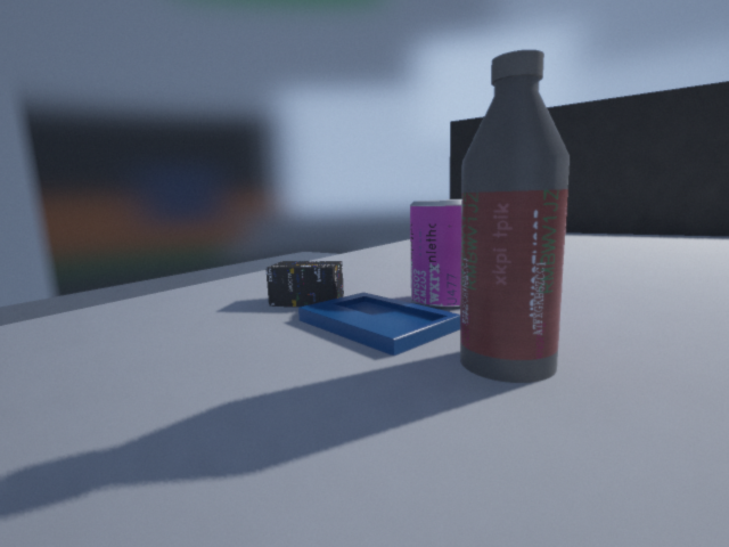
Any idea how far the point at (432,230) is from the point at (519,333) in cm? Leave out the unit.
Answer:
17.7
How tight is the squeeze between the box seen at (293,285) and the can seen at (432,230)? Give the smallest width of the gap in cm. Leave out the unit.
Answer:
8.0
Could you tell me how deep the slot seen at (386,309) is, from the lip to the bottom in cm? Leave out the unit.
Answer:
0.6
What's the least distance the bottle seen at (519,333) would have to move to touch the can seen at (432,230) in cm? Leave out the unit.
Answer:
10.0
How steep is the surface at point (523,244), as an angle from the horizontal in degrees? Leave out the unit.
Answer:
90
